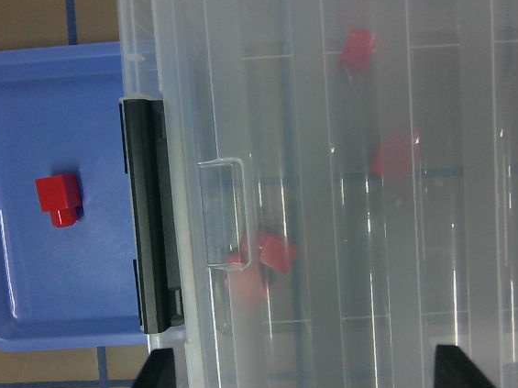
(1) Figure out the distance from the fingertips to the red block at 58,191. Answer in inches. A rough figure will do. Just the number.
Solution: 15
